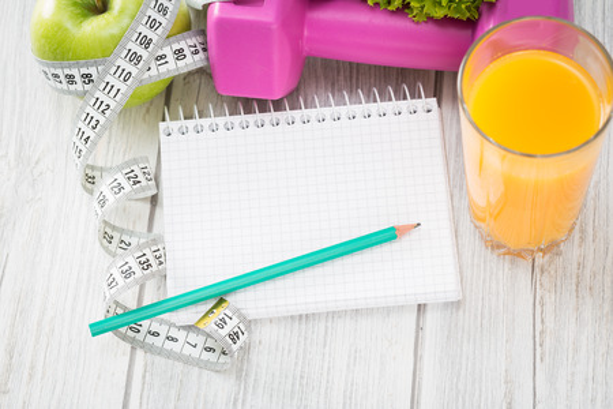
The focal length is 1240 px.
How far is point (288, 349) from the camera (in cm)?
62.8
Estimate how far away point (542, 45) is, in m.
0.576
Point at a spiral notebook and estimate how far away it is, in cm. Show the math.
Location: (309, 205)
Edges: (165, 205), (448, 207)
Span in the image = √((448 - 165)² + (207 - 205)²) = 283 px
Physical span ≈ 14.6 cm
Depth = focal length · physical span / span in the image = 1240 · 14.6 / 283 = 64.0 cm
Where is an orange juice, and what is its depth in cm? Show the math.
Location: (530, 146)
Edges: (519, 248), (540, 51)
Span in the image = √((540 - 519)² + (248 - 51)²) = 198 px
Physical span ≈ 9.1 cm
Depth = focal length · physical span / span in the image = 1240 · 9.1 / 198 = 57.0 cm
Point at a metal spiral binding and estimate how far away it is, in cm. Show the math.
Location: (307, 116)
Edges: (162, 130), (427, 102)
Span in the image = √((427 - 162)² + (130 - 102)²) = 266 px
Physical span ≈ 14.0 cm
Depth = focal length · physical span / span in the image = 1240 · 14.0 / 266 = 65.3 cm
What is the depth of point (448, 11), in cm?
61.2
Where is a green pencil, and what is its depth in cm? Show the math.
Location: (248, 278)
Edges: (90, 330), (417, 224)
Span in the image = √((417 - 90)² + (330 - 224)²) = 344 px
Physical span ≈ 17.2 cm
Depth = focal length · physical span / span in the image = 1240 · 17.2 / 344 = 62.0 cm
